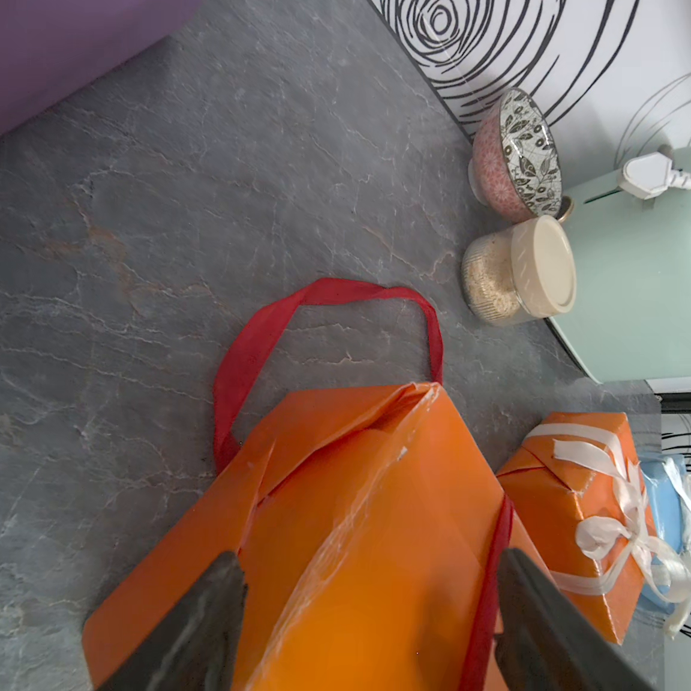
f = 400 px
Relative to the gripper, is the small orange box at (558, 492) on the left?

No.

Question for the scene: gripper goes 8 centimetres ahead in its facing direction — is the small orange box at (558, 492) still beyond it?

Yes.

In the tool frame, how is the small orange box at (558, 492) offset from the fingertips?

14.9 centimetres right, 15.6 centimetres down, 16.6 centimetres forward.

